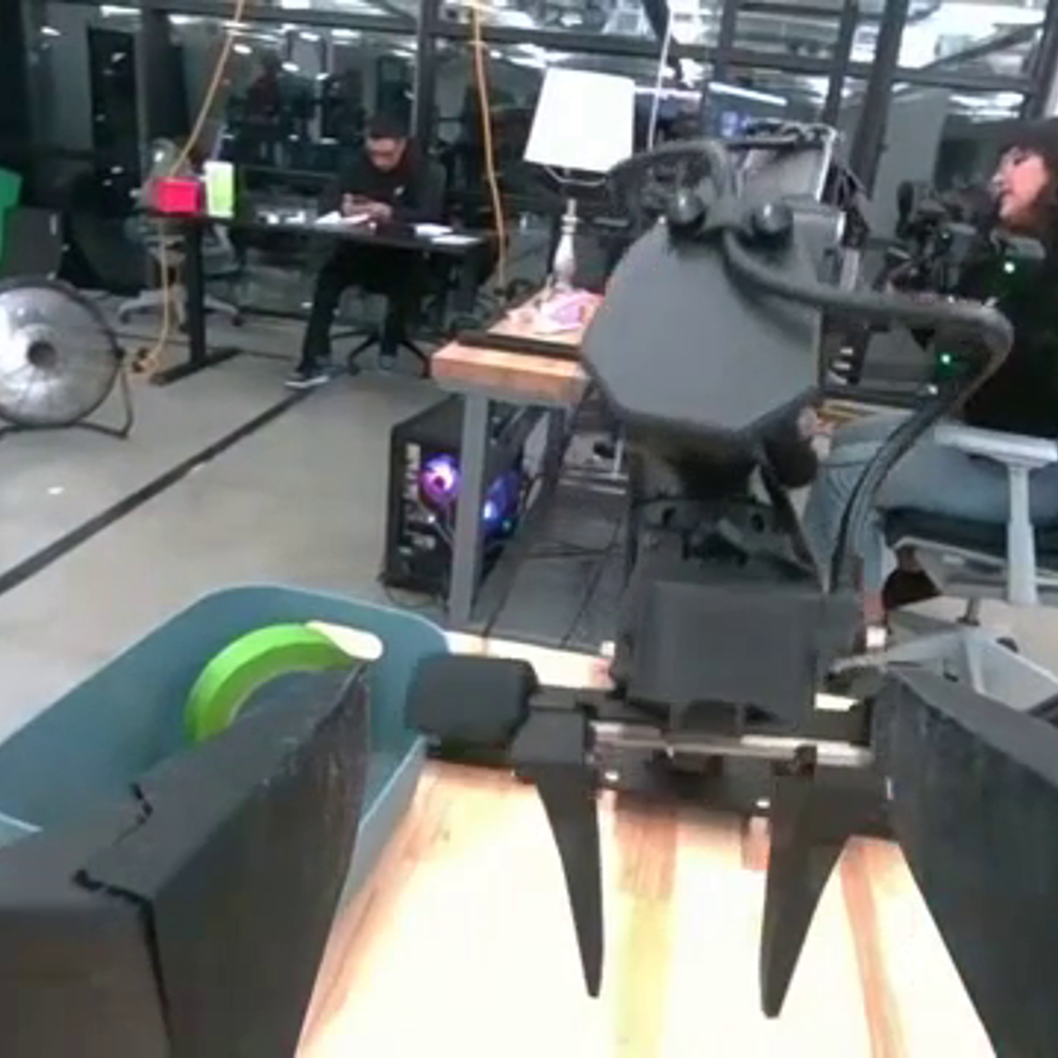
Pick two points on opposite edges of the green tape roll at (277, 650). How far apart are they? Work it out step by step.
Actual size ≈ 9.8 cm
Edge pixels: (185, 709), (325, 635)
Apparent size = sqrt((325 - 185)^2 + (709 - 635)^2) = 158 px
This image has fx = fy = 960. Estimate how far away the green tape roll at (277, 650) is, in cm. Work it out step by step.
Depth = focal length * actual size / apparent size = 960 * 9.8 / 158 = 59.5 cm
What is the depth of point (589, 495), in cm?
301.5
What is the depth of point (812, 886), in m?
0.29
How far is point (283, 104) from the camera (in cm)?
437.3
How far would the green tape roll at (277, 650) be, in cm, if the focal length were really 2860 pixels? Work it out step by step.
Depth = focal length * actual size / apparent size = 2860 * 9.8 / 158 = 177.4 cm
